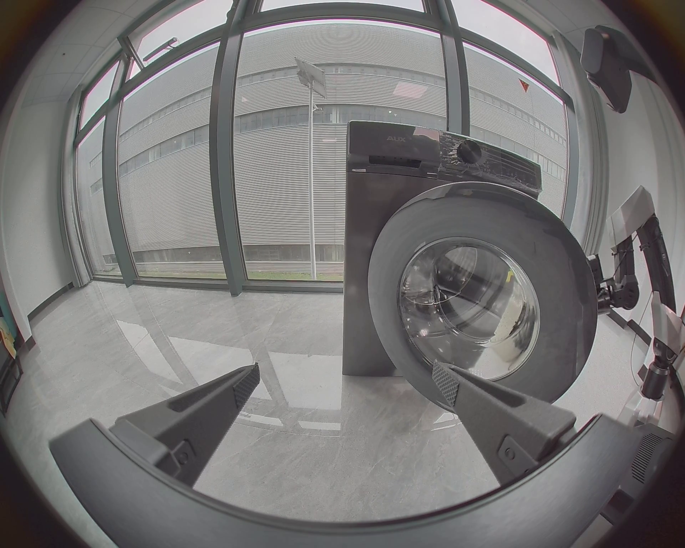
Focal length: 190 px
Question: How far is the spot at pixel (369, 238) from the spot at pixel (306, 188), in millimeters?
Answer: 826

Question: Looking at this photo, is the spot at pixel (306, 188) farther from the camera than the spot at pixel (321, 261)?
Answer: no

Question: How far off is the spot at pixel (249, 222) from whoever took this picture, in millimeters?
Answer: 1177

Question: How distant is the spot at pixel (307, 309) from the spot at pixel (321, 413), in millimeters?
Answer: 644

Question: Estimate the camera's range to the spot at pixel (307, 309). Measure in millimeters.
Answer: 1116

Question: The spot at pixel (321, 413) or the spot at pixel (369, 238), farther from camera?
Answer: spot at pixel (321, 413)

